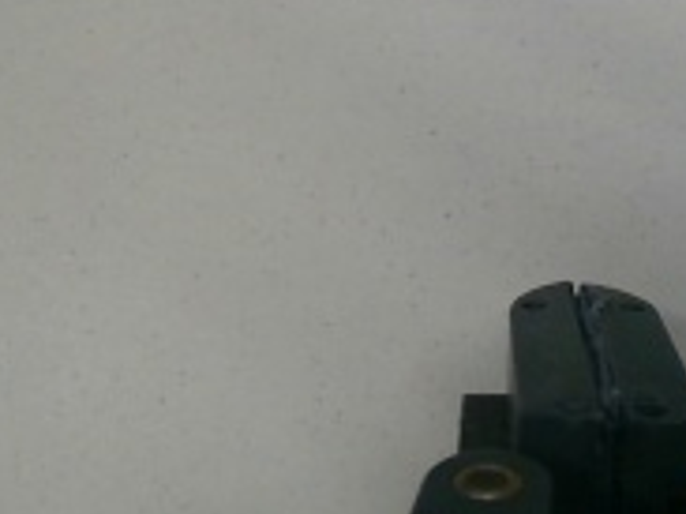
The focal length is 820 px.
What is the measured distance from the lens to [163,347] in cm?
13.0

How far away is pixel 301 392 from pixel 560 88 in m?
0.060

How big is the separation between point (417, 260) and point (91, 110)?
62 mm

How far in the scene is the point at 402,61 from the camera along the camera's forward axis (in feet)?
0.431

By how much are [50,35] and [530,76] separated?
8.3 centimetres

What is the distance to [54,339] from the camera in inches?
5.36

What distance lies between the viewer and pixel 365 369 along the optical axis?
0.119 metres

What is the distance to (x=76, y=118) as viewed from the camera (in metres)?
0.146

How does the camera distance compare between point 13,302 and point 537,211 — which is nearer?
point 537,211

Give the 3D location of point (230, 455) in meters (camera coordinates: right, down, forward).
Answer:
(-0.016, 0.029, 0.122)

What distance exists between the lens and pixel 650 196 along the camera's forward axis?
112 mm

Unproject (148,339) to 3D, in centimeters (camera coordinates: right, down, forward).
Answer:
(-2.9, 1.3, 13.1)

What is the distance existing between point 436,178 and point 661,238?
35mm

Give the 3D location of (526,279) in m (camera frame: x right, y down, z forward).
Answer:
(0.027, 0.003, 0.115)

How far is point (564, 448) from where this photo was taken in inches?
2.81

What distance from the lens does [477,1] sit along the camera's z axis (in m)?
0.130

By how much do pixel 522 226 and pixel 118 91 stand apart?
2.83 inches

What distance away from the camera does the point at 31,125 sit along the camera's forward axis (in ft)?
0.488

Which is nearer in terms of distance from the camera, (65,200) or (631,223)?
(631,223)

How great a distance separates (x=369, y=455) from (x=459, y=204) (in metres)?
0.039
